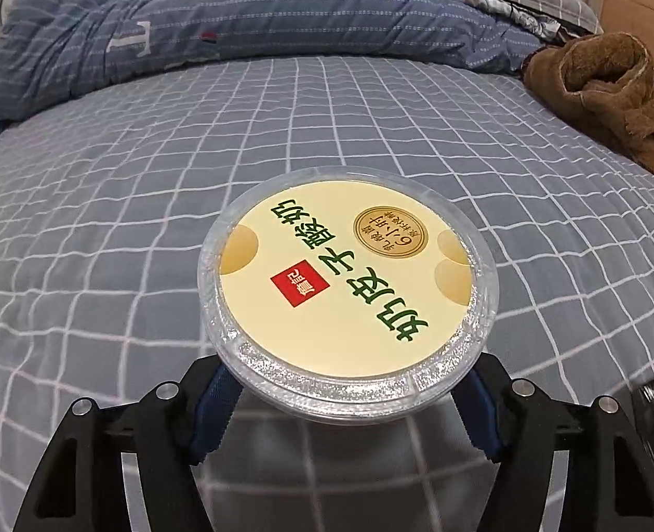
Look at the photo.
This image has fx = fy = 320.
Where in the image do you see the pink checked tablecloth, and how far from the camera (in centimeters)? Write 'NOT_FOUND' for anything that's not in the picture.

NOT_FOUND

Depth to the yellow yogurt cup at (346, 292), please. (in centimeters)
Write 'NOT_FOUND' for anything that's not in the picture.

about 8.1 cm

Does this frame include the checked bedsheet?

yes

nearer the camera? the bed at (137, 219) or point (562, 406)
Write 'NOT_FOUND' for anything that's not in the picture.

point (562, 406)

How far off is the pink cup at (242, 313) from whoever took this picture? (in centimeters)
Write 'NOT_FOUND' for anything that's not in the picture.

NOT_FOUND

